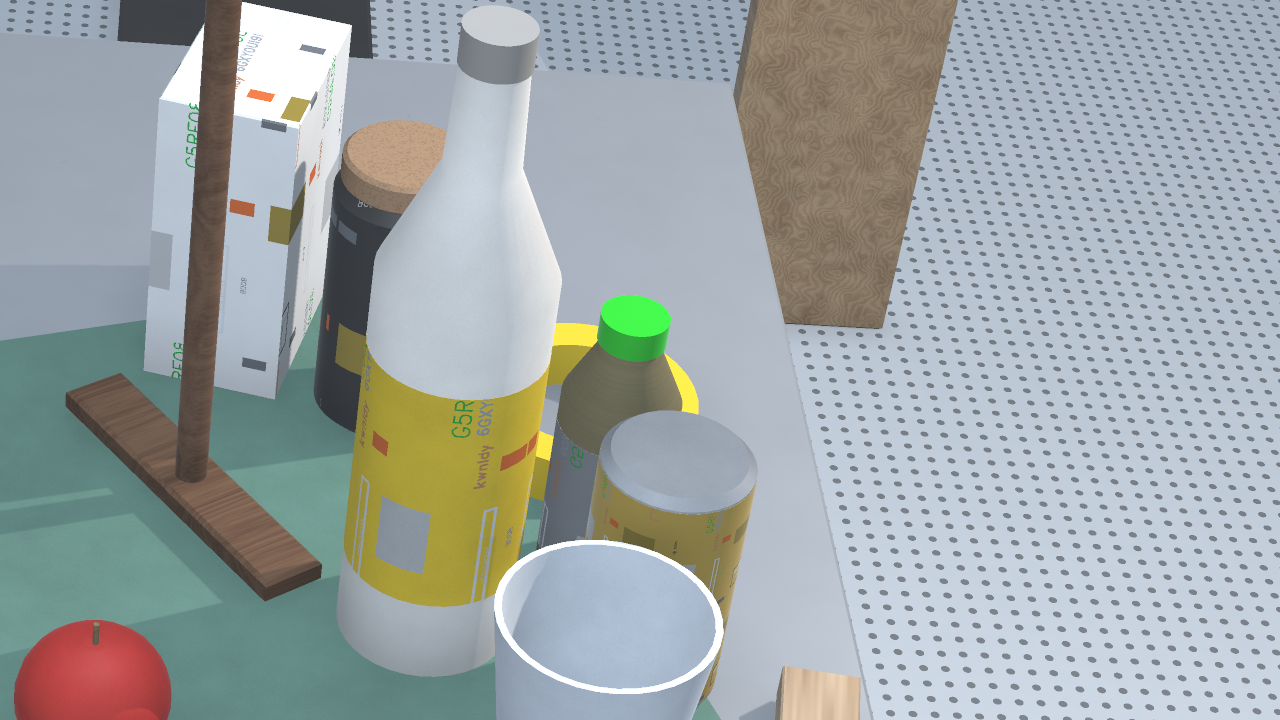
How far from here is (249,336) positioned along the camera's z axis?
1.45 meters

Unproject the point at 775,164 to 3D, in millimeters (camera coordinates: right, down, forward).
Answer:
(129, -187, 2958)

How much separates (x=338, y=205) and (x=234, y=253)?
2.46 inches

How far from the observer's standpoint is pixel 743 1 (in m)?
3.59

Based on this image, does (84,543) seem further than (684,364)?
No

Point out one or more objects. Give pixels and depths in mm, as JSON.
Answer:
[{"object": "bottle", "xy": [453, 378], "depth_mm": 1231}]

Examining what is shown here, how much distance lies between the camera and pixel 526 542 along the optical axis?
140.7cm

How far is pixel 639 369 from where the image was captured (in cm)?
131.4

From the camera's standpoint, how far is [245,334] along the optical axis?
144.5 centimetres

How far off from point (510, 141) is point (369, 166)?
19.4 cm

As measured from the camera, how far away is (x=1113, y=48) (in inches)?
142.55

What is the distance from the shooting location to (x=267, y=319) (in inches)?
56.60

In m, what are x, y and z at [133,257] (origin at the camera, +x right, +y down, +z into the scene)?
(-0.252, -0.051, 1.544)

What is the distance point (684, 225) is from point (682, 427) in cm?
36.1

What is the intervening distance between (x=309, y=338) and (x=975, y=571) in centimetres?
139.5

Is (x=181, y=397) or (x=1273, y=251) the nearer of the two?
(x=181, y=397)

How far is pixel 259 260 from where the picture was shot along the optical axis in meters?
1.42

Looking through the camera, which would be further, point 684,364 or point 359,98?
point 359,98
